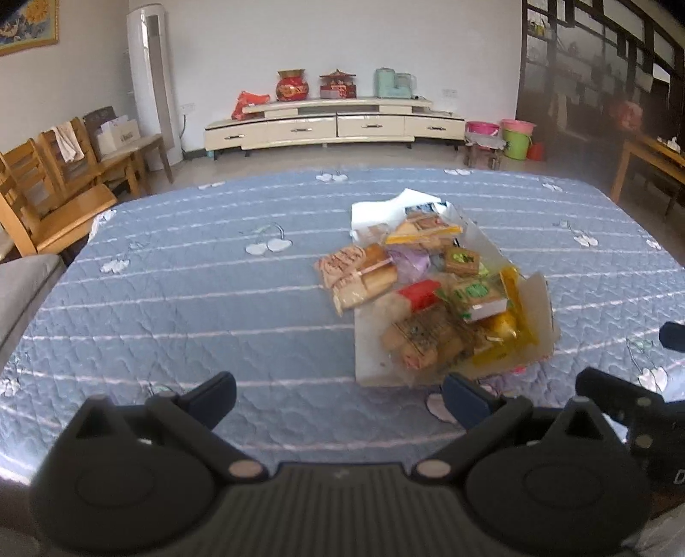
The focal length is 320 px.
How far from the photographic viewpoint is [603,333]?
296 mm

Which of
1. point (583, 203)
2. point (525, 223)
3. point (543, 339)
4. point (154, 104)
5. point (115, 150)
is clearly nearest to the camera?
point (543, 339)

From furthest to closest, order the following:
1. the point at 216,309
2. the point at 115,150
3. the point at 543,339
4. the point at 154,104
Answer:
the point at 154,104 > the point at 115,150 > the point at 216,309 > the point at 543,339

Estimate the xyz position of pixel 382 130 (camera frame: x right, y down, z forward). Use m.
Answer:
(0.336, -1.414, 2.359)

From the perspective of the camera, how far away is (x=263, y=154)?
2461mm

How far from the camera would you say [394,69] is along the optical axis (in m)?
2.148

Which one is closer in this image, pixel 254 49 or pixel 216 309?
pixel 216 309

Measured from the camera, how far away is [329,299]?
1.160 ft

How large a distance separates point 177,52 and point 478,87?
8.794 feet

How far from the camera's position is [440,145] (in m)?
2.586

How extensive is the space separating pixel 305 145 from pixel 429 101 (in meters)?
1.137

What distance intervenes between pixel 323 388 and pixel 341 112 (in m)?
2.563

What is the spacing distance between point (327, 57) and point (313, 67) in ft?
0.489

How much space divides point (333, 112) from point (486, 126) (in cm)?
132.8

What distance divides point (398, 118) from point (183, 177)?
1799 mm

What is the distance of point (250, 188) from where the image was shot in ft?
1.996

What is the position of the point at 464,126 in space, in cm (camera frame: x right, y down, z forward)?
(106.6, -153.1, 233.0)

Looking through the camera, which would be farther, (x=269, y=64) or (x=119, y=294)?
(x=269, y=64)

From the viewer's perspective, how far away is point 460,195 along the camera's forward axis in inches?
22.36

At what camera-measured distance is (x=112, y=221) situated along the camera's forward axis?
0.561 meters

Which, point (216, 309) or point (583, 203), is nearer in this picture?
point (216, 309)

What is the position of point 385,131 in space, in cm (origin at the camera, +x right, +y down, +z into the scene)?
(36.4, -141.2, 236.1)

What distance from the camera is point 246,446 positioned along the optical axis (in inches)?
8.89
